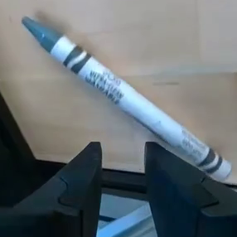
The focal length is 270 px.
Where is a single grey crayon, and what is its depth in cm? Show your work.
Pixel: (123, 96)
Endpoints: (22, 18), (228, 175)
Size in the image = √((228 - 22)² + (175 - 18)²) = 259 px
Physical size ≈ 10.0 cm
Distance from the camera = focal length × physical size / size in the image = 270 × 10.0 / 259 = 10.4 cm
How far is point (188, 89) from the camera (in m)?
0.09
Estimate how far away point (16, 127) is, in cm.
14.8
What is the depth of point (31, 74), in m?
0.12
